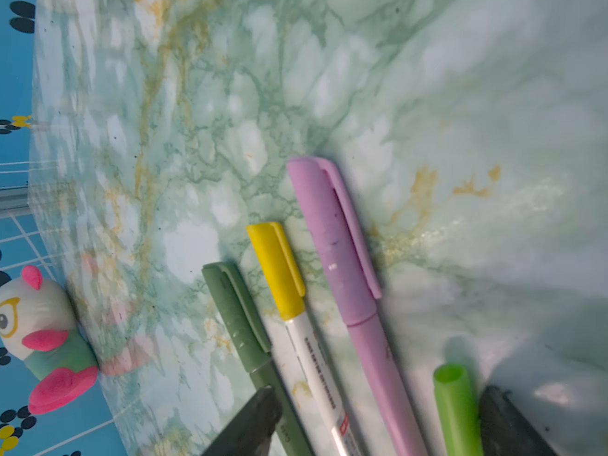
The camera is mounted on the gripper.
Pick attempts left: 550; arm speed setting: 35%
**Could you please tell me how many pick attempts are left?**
There are 550 pick attempts left.

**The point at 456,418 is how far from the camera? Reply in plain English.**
From the look of it, the point at 456,418 is 8.4 centimetres from the camera.

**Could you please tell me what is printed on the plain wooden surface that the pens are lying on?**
The surface isn't plain wood; it has a green and white marble-like pattern.

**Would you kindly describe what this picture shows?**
Several colourful pens lie on a green and white marbled surface near dark gripper fingers, with a plush toy on a blue patterned area at the left.

